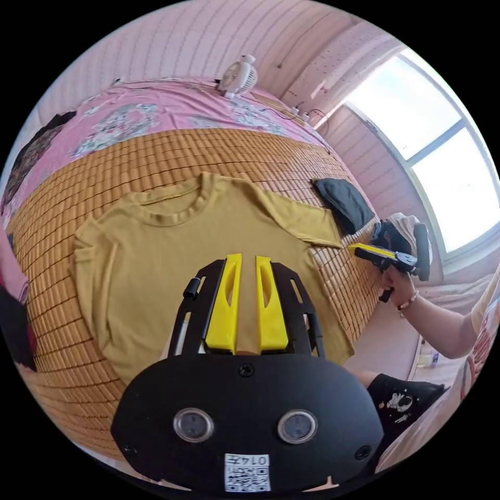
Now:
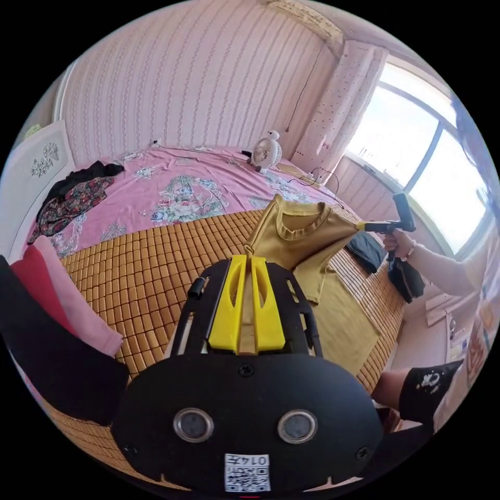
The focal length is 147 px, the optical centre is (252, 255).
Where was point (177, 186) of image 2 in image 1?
[113, 116]
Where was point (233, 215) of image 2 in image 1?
[155, 135]
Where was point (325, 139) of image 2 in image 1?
[324, 83]
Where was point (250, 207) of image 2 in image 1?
[186, 125]
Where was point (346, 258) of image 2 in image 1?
[315, 206]
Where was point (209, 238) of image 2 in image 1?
[111, 164]
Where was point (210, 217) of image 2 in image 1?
[127, 140]
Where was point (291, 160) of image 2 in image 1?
[281, 98]
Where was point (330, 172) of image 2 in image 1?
[324, 116]
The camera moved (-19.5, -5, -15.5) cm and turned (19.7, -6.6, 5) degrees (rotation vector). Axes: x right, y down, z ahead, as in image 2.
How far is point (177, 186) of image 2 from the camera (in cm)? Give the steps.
Match in image 1: (113, 116)
Lens distortion: too large to triangulate
Depth by eye ≈ 62.3 cm
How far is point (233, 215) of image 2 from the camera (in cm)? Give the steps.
Match in image 1: (155, 135)
Lens distortion: too large to triangulate
Depth by eye ≈ 57.3 cm
